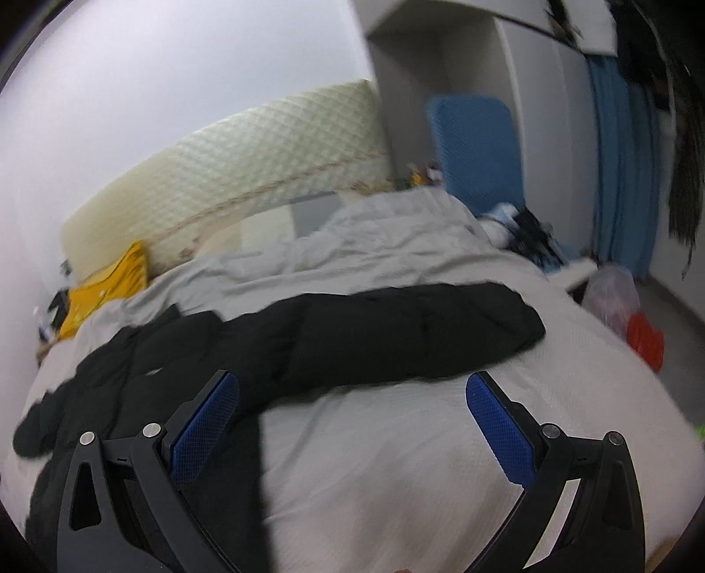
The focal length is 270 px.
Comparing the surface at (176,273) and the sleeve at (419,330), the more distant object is the surface at (176,273).
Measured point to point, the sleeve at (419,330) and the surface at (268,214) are 28 in apart.
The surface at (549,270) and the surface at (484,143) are 18 in apart.
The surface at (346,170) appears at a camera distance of 41 in.
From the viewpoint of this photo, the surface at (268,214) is 33 in away.
